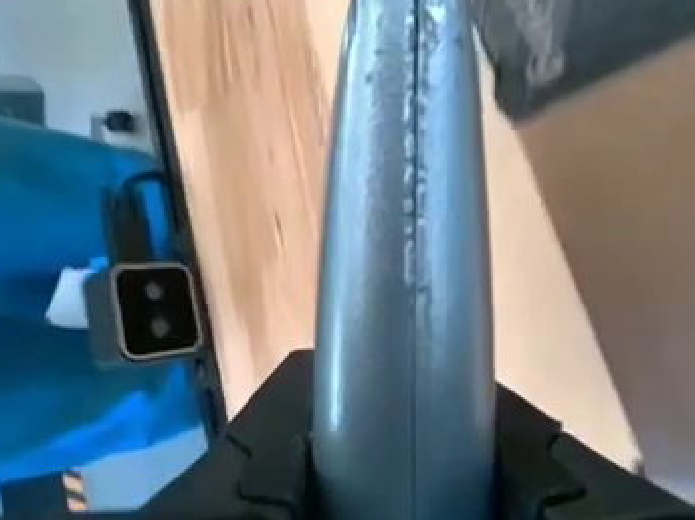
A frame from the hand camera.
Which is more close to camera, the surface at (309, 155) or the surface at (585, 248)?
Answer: the surface at (585, 248)
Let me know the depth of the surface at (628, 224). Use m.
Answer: about 0.200 m
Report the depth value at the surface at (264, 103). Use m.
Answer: about 0.289 m
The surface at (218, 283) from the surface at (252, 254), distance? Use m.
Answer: about 0.028 m
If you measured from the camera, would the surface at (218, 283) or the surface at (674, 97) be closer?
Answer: the surface at (674, 97)
